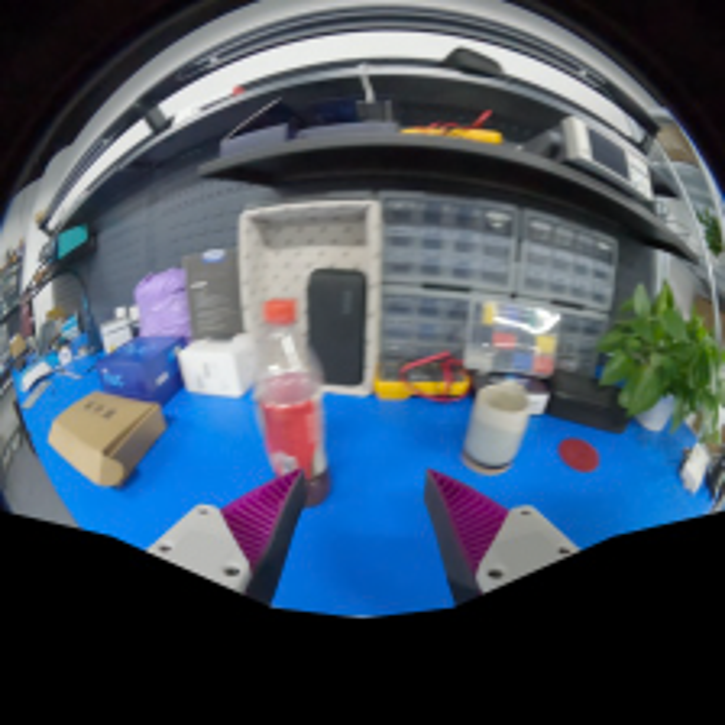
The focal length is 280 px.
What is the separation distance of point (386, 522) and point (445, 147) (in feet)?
1.685

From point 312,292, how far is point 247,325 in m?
0.160

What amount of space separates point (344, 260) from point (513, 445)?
0.418 metres

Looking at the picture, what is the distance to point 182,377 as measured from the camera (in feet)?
1.834

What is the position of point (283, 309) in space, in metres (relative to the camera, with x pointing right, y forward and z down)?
(-0.070, 0.233, -0.044)

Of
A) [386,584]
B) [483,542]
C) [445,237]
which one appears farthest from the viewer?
[445,237]

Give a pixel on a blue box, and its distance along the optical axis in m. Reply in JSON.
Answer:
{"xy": [140, 370], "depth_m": 0.433}

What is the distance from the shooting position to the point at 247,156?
1.202 ft

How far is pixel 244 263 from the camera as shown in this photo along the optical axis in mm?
483

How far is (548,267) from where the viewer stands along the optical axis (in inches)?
18.16

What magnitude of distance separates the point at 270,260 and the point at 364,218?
20.9cm

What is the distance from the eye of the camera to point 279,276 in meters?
0.542

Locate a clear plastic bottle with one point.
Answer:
[292, 406]

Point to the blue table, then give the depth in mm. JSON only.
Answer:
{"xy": [373, 535], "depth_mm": 268}

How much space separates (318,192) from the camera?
1.919 ft

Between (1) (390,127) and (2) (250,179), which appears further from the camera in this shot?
(2) (250,179)

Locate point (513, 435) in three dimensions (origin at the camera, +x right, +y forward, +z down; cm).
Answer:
(18.5, 30.9, 9.3)

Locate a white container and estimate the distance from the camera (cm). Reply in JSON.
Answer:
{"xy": [221, 367], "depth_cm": 50.9}

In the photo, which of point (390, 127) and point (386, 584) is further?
point (390, 127)

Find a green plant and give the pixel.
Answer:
(668, 351)

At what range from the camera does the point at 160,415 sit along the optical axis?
1.322ft

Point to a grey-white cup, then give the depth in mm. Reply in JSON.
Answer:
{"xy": [500, 422], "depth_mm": 307}

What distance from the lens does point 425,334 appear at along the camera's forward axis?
22.27 inches
